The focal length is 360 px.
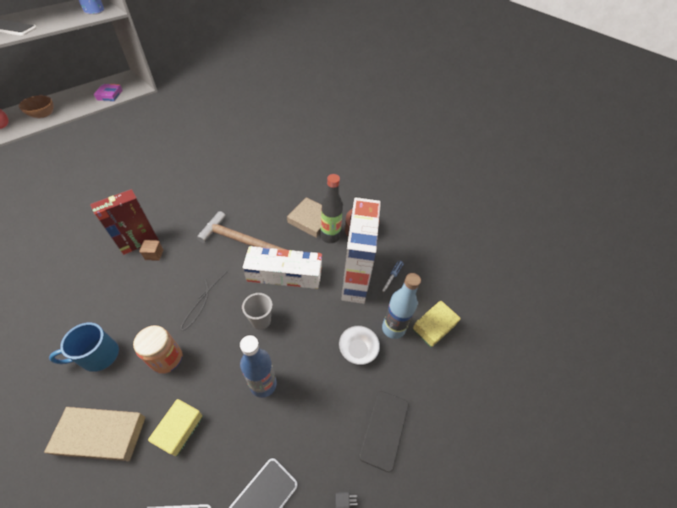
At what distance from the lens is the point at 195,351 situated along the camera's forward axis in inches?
34.53

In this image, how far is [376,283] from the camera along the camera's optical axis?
3.359 ft

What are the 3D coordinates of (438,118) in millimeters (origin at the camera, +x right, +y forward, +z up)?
(426, 1543, 577)

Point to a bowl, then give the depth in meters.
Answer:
[359,345], 0.906 meters

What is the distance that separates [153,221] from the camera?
111.6cm

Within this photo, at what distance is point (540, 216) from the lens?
1220 mm

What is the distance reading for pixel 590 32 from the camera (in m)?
2.186

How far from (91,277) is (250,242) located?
0.429 metres

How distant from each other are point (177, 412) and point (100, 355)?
22.5 cm

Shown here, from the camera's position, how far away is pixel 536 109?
162.6 centimetres

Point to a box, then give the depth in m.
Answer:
[124,221], 0.962 m

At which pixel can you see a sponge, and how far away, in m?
(436,323), 0.915 m

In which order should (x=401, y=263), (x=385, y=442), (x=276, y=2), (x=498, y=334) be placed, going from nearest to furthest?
(x=385, y=442) → (x=498, y=334) → (x=401, y=263) → (x=276, y=2)

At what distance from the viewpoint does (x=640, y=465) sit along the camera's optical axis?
0.780 metres

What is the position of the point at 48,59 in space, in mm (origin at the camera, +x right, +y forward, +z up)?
(-1323, 1657, 886)

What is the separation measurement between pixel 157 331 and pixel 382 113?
1215 millimetres

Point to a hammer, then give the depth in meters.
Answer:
(231, 234), 1.072 meters

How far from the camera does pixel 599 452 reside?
31.15 inches

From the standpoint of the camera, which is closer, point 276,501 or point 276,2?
point 276,501

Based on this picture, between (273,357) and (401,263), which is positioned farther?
(401,263)

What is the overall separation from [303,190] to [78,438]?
870 millimetres
